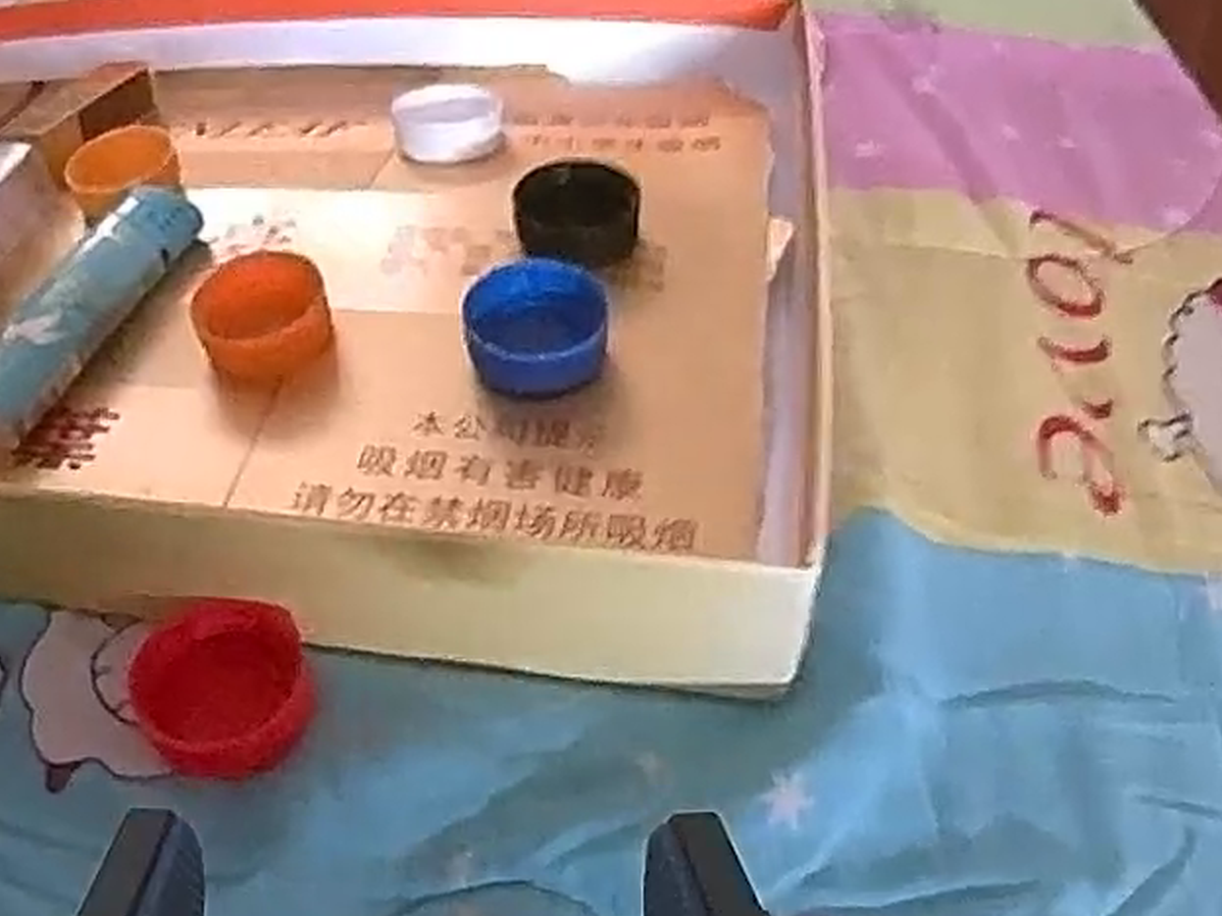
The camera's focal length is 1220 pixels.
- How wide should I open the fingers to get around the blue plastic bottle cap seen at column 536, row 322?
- It's about 1.2in across.
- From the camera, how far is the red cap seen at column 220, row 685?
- About 8.1in from the camera.
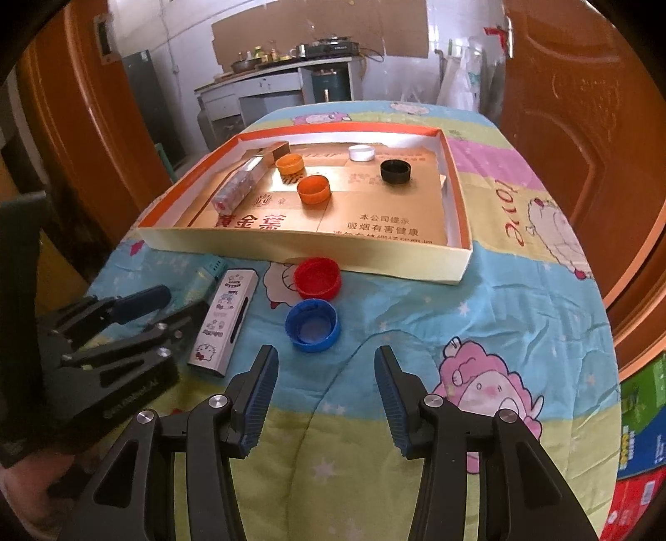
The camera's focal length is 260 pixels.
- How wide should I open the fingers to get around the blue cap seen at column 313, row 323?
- It's about 1.2in across.
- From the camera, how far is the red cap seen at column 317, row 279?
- About 6.7in from the camera.
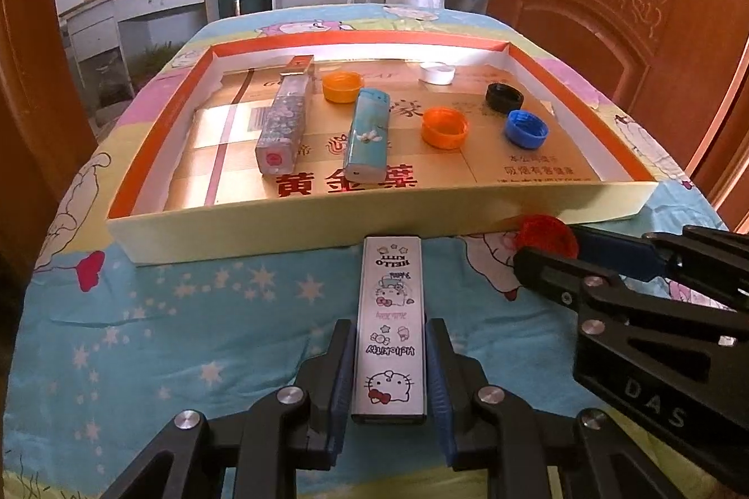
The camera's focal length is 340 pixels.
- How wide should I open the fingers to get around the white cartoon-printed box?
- It's about 0.9in across.
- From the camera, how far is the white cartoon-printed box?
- About 4.3in from the camera.
